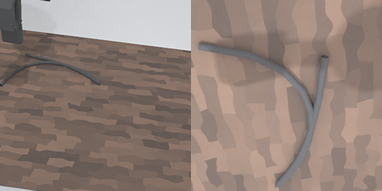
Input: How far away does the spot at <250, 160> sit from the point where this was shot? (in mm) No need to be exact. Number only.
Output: 215
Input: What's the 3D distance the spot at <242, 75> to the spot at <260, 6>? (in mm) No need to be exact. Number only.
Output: 47
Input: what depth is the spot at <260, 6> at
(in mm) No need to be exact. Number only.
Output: 149
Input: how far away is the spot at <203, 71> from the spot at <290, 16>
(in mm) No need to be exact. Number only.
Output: 66
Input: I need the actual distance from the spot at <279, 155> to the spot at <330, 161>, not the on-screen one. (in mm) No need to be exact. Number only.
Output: 43
